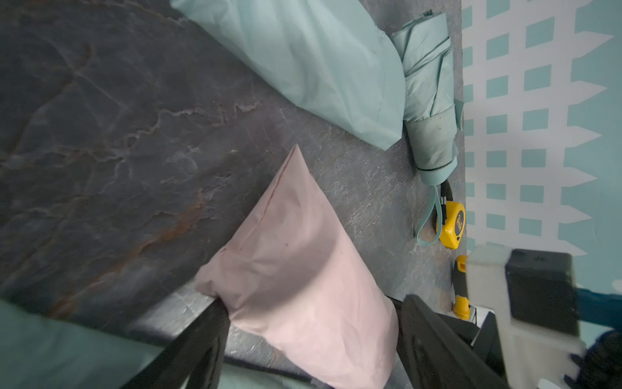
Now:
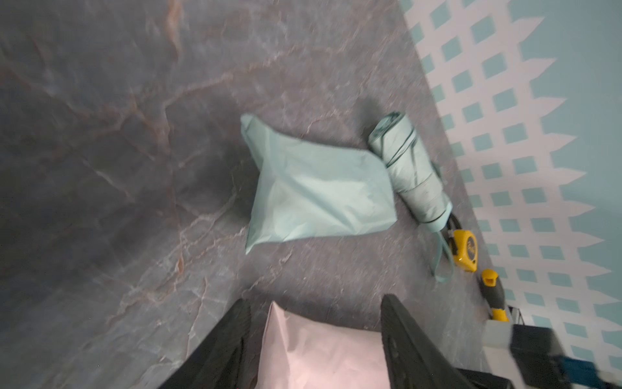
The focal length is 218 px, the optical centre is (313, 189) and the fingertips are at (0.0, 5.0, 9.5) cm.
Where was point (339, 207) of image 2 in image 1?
[341, 70]
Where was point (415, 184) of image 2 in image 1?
[429, 113]
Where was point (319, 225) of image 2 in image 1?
[312, 74]
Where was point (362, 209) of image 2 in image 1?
[366, 96]
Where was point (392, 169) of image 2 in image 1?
[409, 81]
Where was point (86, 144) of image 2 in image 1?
out of view
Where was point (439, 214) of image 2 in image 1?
[444, 163]
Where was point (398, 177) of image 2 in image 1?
[413, 95]
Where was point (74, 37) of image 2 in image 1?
out of view
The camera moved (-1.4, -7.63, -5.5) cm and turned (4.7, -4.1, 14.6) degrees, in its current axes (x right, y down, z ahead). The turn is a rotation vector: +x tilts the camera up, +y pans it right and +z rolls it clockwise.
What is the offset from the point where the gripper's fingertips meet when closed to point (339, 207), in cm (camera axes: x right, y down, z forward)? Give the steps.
Same point in image 1: (341, 70)
Lens distortion: small
With the camera's turn undone = (341, 70) rotated by (-4.7, 4.1, -14.6) degrees = (328, 86)
Parallax in y = 86 - 207 = -121 px
Pixels from centre = 86 - 189 = -103 px
Depth = (focal length * move down - pixels from centre * move ahead) / parallax = (218 * (-7.63) - (-103) * (-5.5)) / (-121) = (-1663.34 - 566.5) / (-121) = -2229.84 / (-121) = 18.4 cm
Right of the camera = (x - centre x) * depth / focal length = (339 - 313) * 18.4 / 218 = 2.2 cm
Down from the camera = (y - centre y) * depth / focal length = (207 - 189) * 18.4 / 218 = 1.5 cm
From the fingertips = (right, down, depth) - fingertips = (2.2, 1.5, 18.4) - (0.0, 5.0, 9.5) = (2.2, -3.5, 8.9) cm
Between the fingers? no
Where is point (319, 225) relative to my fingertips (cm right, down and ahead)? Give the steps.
Same point in image 1: (312, 74)
Lens distortion: small
With the camera's turn undone = (312, 74) rotated by (-4.7, 4.1, -14.6) degrees = (302, 98)
Parallax in y = 98 - 225 = -127 px
Pixels from centre = 98 - 189 = -91 px
Depth = (focal length * move down - pixels from centre * move ahead) / parallax = (218 * (-7.63) - (-91) * (-5.5)) / (-127) = (-1663.34 - 500.5) / (-127) = -2163.84 / (-127) = 17.0 cm
Right of the camera ~ 0.5 cm
Down from the camera ~ 2.6 cm
From the fingertips = (right, down, depth) - fingertips = (0.5, 2.6, 17.0) - (0.0, 5.0, 9.5) = (0.5, -2.4, 7.5) cm
Between the fingers? no
